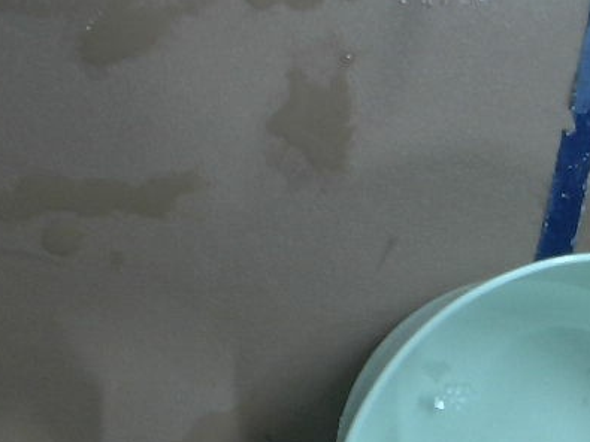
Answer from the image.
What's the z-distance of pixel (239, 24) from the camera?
Roughly 7.1 inches.
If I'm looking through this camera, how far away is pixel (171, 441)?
Roughly 7.2 inches.
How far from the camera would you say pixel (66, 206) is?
Roughly 6.9 inches.
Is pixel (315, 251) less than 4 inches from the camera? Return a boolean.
False
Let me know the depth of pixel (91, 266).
Roughly 7.0 inches.
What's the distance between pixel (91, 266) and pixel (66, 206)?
Roughly 0.7 inches.
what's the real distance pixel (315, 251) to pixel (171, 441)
Roughly 2.4 inches.
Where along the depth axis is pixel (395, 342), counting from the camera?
Roughly 6.4 inches.
